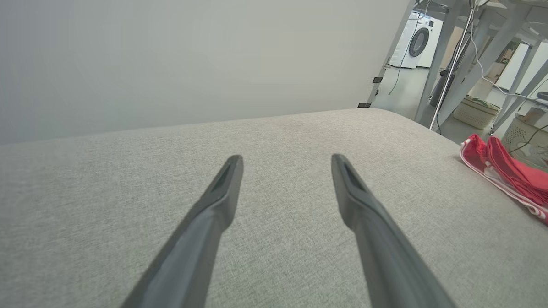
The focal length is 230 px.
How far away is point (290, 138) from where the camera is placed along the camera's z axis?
1.096 ft

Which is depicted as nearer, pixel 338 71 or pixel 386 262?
pixel 386 262

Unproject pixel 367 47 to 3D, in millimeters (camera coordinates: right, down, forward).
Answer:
(283, -322, 655)

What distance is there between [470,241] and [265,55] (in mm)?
503

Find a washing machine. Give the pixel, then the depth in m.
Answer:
[419, 40], 2.016 m

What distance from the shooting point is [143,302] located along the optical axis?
51mm

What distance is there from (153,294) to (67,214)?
17.4 centimetres

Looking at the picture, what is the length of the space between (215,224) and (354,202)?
0.049 metres

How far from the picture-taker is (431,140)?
1.453 ft

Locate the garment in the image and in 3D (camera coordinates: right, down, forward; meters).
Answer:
(517, 176), at (0.407, 0.039, 0.346)

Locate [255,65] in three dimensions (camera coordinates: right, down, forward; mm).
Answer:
(-44, -214, 533)

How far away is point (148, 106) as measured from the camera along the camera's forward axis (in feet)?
1.576

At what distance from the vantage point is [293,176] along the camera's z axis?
0.834 feet

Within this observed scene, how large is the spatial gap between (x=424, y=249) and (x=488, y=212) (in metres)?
0.152

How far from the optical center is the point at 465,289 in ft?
0.592

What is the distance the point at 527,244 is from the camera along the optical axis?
9.49 inches

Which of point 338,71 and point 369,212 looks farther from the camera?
point 338,71

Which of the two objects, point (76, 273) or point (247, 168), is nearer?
point (76, 273)

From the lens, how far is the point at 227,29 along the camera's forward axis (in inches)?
18.18
